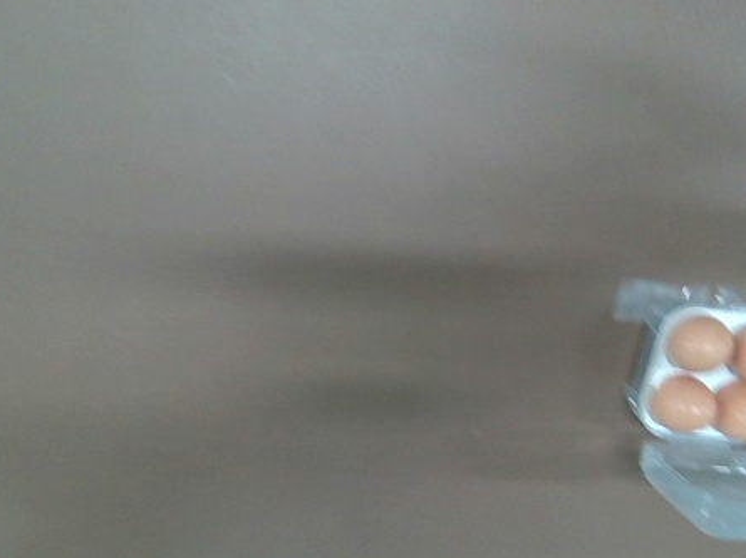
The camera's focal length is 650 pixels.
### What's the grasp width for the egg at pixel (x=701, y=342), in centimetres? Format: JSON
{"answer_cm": 4.5}

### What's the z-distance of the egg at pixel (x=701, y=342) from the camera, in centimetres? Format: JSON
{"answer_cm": 44.0}

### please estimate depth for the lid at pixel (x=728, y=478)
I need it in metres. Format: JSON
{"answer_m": 0.453}

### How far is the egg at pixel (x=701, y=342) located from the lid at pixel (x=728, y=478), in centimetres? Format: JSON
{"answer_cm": 10.0}

